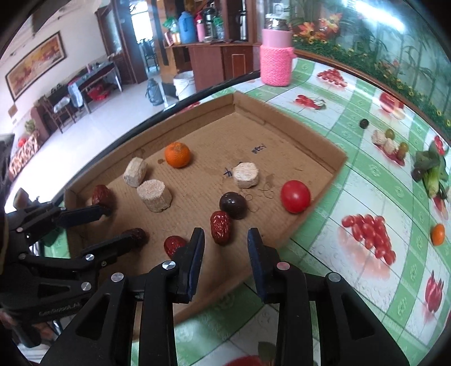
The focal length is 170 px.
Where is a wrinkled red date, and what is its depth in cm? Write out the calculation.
Location: (220, 220)
Edges: (220, 210), (220, 244)
Apparent size = 244 - 210 = 34 px
True size: about 2.9 cm
Distance = focal length * true size / apparent size = 170 * 2.9 / 34 = 14.5 cm
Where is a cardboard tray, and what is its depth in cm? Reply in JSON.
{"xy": [223, 131], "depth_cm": 24.6}
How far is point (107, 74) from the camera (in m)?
2.170
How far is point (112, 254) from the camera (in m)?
0.106
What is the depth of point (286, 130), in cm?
21.7
